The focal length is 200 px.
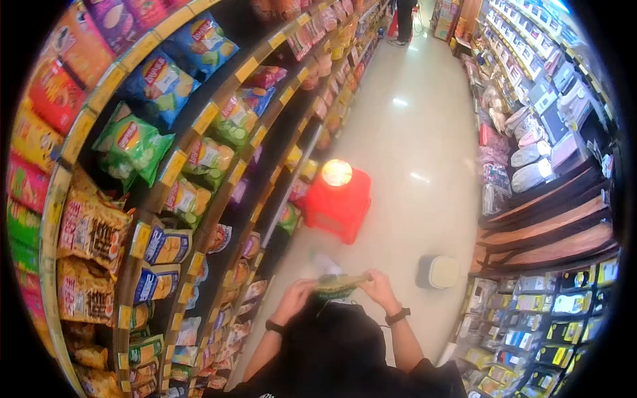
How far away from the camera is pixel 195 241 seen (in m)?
0.56

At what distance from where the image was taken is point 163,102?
0.35m

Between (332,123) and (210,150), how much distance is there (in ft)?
3.82

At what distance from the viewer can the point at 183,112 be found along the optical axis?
654mm

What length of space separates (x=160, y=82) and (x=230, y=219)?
2.109ft

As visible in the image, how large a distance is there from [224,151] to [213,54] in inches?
12.30

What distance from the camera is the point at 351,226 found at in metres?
1.18

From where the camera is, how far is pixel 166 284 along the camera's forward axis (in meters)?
0.43

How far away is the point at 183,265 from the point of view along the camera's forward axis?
1.728ft

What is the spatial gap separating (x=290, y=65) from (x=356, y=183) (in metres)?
0.67

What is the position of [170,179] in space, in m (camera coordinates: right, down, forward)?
(-0.335, -0.035, 0.379)

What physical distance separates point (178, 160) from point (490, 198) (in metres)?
2.00

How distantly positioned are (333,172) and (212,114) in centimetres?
65.6

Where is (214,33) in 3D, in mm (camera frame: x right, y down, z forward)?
(-286, -452, 379)

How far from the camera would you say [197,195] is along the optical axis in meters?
0.54

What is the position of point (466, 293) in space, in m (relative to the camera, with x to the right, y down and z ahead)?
(1.207, 0.797, 1.153)

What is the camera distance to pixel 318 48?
2.809 feet

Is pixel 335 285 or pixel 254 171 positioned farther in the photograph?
pixel 254 171

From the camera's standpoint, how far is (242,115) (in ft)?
1.95
